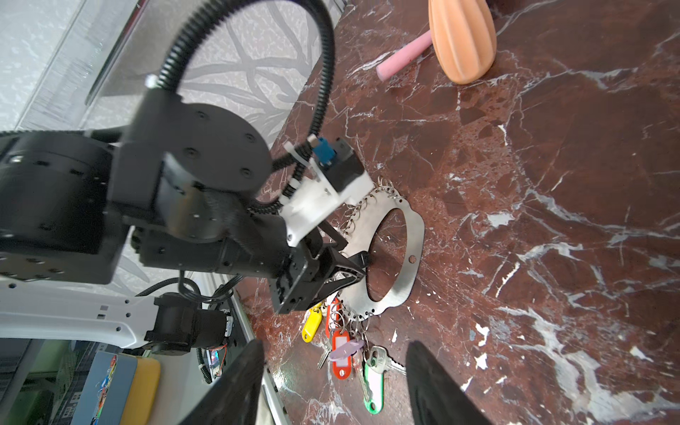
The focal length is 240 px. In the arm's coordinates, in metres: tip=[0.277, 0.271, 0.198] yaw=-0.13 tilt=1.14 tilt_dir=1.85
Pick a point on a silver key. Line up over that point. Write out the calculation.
Silver key: pixel (383, 362)
Where the gripper would land: (464, 354)
Error right in the image ≈ -0.084 m
Error up in the image ≈ -0.005 m
Image right, in the arm's axes = (cos(yaw), sin(yaw)) = (cos(-0.13), sin(-0.13)) = (0.992, -0.130)
Image up, in the arm's axes = (-sin(yaw), cos(yaw)) = (0.130, 0.992)
Move = error right × image right + error up × image up = -0.084 × (0.992, -0.130) + (-0.005) × (0.130, 0.992) = (-0.084, 0.006) m
Target = tip + move = (0.277, 0.271) + (-0.084, 0.006) = (0.193, 0.277) m
Length of the move = √((-0.084)² + 0.006²) = 0.084 m
Lined up already (within 0.02 m)? 0.084 ≥ 0.02, so no
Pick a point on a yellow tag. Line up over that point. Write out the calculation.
Yellow tag: pixel (315, 317)
Where the gripper would land: (464, 354)
Error right in the image ≈ -0.186 m
Error up in the image ≈ 0.047 m
Image right, in the arm's axes = (cos(yaw), sin(yaw)) = (cos(-0.13), sin(-0.13)) = (0.992, -0.130)
Image up, in the arm's axes = (-sin(yaw), cos(yaw)) = (0.130, 0.992)
Move = error right × image right + error up × image up = -0.186 × (0.992, -0.130) + 0.047 × (0.130, 0.992) = (-0.178, 0.071) m
Target = tip + move = (0.277, 0.271) + (-0.178, 0.071) = (0.099, 0.342) m
Length of the move = √((-0.178)² + 0.071²) = 0.192 m
Lined up already (within 0.02 m)? 0.192 ≥ 0.02, so no
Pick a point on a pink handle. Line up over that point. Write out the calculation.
Pink handle: pixel (409, 52)
Where the gripper would land: (464, 354)
Error right in the image ≈ 0.032 m, after correcting for the viewing angle (in raw pixels, the point is left of the landing spot)
Error up in the image ≈ 0.385 m
Image right, in the arm's axes = (cos(yaw), sin(yaw)) = (cos(-0.13), sin(-0.13)) = (0.992, -0.130)
Image up, in the arm's axes = (-sin(yaw), cos(yaw)) = (0.130, 0.992)
Move = error right × image right + error up × image up = 0.032 × (0.992, -0.130) + 0.385 × (0.130, 0.992) = (0.082, 0.378) m
Target = tip + move = (0.277, 0.271) + (0.082, 0.378) = (0.359, 0.649) m
Length of the move = √(0.082² + 0.378²) = 0.387 m
Lined up already (within 0.02 m)? 0.387 ≥ 0.02, so no
